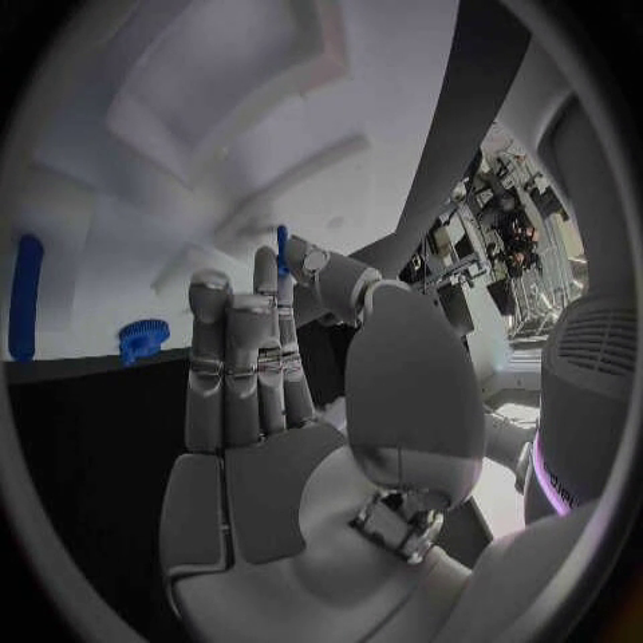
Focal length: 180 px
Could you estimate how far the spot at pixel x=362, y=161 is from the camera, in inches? ~3.9 in
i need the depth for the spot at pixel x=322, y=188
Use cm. ~10.6 cm
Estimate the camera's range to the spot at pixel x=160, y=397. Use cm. ~52.4 cm
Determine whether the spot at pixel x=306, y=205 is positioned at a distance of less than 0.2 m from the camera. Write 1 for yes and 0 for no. 1
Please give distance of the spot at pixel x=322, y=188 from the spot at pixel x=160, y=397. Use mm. ~811 mm
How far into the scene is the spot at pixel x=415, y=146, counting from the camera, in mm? ~96 mm
